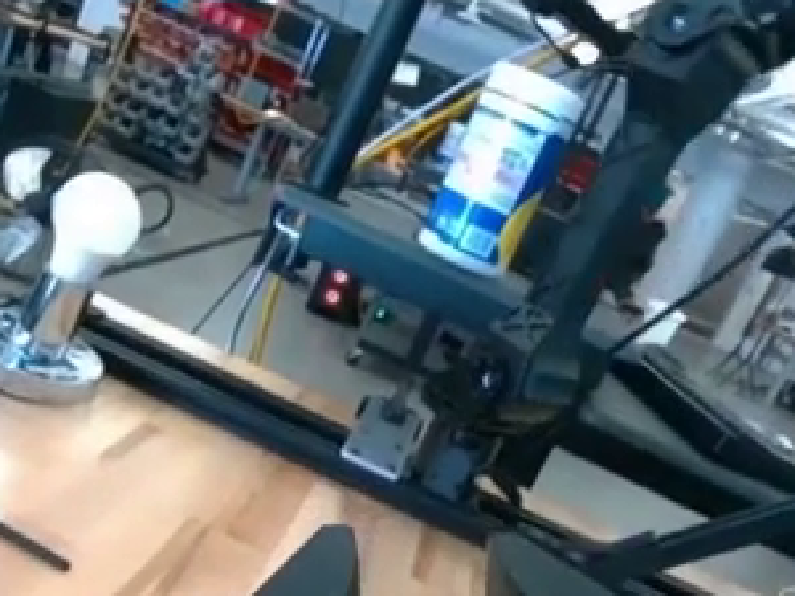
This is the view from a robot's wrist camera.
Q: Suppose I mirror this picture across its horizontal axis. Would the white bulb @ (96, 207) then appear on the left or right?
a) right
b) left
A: b
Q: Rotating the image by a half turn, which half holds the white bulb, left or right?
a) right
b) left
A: a
